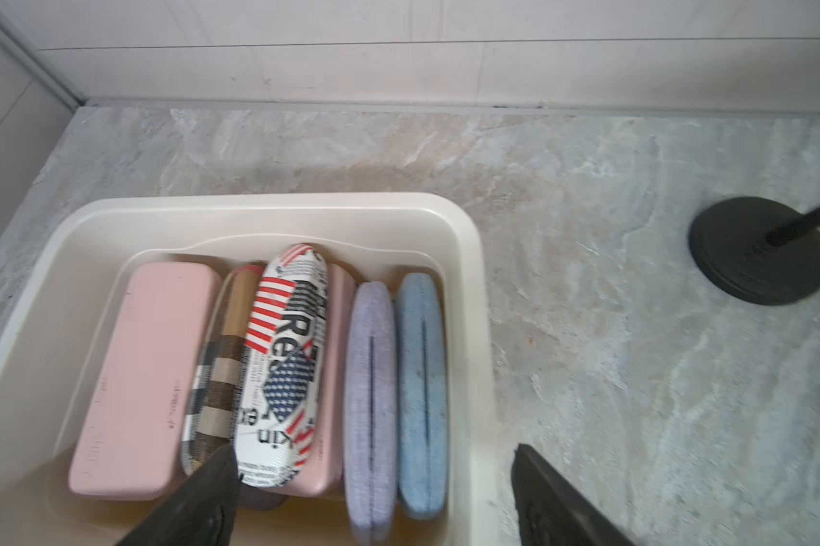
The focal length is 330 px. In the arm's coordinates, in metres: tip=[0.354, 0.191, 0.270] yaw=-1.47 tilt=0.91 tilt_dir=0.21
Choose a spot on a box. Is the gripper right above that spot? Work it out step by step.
Box: at (3, 498)
Where the gripper would land: (400, 448)
Offset right in the image ≈ -0.260 m
Offset up in the image ≈ -0.029 m
Image right, in the arm's axes = (cos(yaw), sin(yaw)) = (cos(-1.47), sin(-1.47)) = (0.101, -0.995)
Image up, in the arm's axes = (-sin(yaw), cos(yaw)) = (0.995, 0.101)
Move = offset right × image right + offset up × image up = -0.260 × (0.101, -0.995) + (-0.029) × (0.995, 0.101) = (-0.055, 0.256) m
Target = tip + move = (0.354, 0.191) + (-0.055, 0.256) = (0.299, 0.447) m
Distance to move = √((-0.055)² + 0.256²) = 0.262 m
Lined up (within 0.02 m)? 0.262 ≥ 0.02, so no
